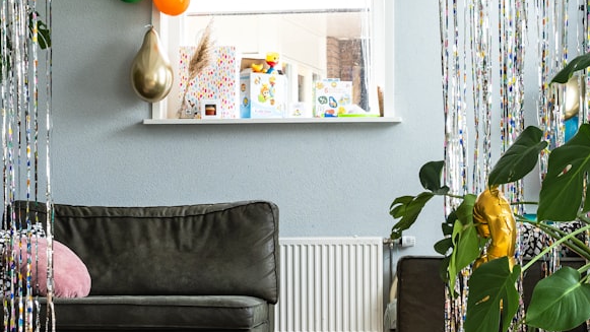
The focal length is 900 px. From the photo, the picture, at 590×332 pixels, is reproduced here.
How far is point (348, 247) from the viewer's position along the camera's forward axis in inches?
159

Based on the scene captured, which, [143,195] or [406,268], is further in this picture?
[143,195]

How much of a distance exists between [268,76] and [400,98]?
62 centimetres

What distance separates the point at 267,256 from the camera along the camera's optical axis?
379 centimetres

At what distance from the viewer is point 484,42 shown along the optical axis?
2.12 metres

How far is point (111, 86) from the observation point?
4249 mm

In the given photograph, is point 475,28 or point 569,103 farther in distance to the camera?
point 569,103

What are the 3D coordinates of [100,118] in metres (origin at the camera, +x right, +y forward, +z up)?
(-0.91, 4.25, 0.22)

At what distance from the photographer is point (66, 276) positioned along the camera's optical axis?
3405 millimetres

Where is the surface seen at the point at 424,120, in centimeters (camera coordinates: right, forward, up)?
(60, 413, 21)

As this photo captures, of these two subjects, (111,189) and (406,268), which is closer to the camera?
(406,268)

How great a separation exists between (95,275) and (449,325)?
199cm

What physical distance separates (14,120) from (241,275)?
109cm

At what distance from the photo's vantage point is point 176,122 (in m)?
4.17

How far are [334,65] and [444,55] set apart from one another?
7.05 feet

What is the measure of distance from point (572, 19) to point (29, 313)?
1.60 m

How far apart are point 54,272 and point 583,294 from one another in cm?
221

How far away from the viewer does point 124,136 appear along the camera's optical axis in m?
4.24

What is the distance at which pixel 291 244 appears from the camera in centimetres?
405

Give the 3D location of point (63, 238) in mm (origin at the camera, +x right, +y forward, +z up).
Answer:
(-988, 3854, -309)

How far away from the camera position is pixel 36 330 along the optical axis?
2.94 meters
